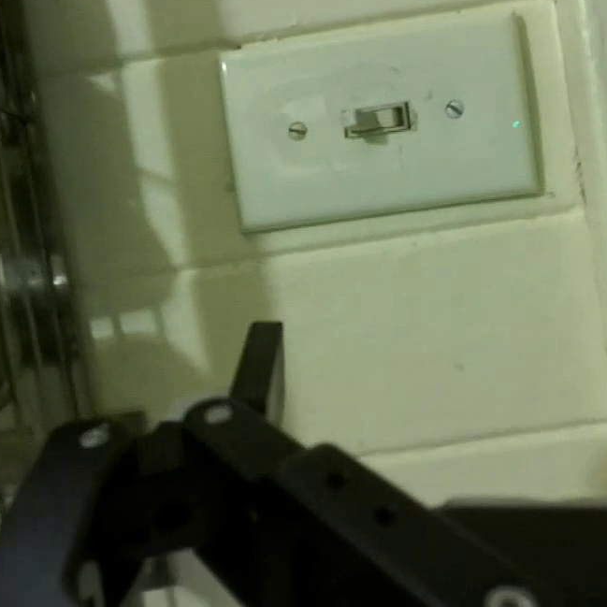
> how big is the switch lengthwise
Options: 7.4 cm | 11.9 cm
11.9 cm
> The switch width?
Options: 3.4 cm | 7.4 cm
7.4 cm
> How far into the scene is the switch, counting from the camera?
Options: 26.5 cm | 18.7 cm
26.5 cm
